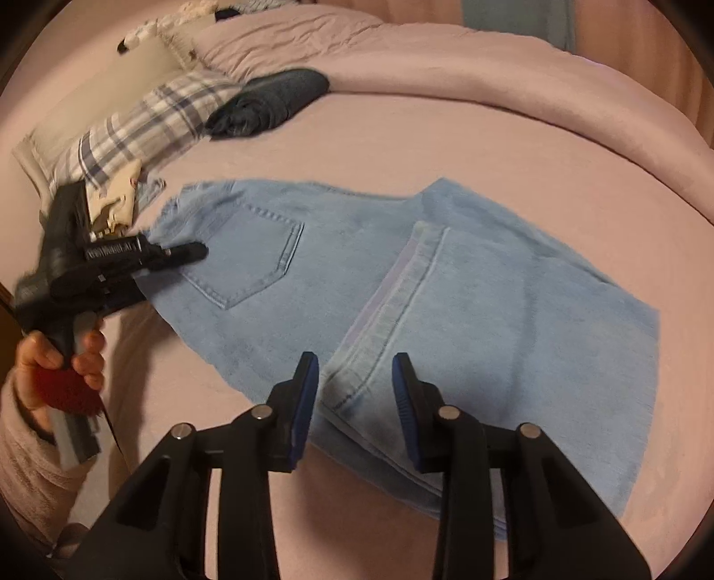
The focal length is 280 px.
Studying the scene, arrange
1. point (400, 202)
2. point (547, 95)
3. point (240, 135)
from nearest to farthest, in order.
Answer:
point (400, 202)
point (547, 95)
point (240, 135)

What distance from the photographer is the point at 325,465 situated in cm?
13.8

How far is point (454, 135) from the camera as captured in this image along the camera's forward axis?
32.3 centimetres

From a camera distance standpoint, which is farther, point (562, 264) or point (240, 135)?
point (240, 135)

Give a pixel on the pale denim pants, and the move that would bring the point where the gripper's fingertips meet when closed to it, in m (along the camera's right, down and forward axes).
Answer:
[402,286], offset (0.024, -0.040, 0.034)

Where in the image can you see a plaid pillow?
[147,121]

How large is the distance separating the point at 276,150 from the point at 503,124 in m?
0.361

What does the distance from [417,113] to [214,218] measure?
364mm

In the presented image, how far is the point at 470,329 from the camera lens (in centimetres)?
14.4

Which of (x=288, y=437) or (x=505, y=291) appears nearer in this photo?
(x=288, y=437)

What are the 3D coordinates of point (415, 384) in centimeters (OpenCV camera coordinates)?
(2.0, 3.3, 9.2)

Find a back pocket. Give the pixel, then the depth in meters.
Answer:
[255,254], 0.190 meters

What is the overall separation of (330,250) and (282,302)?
0.162 ft

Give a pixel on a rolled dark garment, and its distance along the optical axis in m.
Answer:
(272, 105), 0.390 m

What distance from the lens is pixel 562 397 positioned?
0.113 metres

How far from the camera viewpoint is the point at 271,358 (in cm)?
14.8

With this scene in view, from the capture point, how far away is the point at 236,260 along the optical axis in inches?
7.38

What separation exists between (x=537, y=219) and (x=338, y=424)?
243 millimetres

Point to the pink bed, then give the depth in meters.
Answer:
(446, 121), 0.353 meters

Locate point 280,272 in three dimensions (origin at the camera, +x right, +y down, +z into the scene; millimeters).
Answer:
(-54, -13, 181)

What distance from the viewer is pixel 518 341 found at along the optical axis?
5.32 inches

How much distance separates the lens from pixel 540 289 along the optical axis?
0.492ft
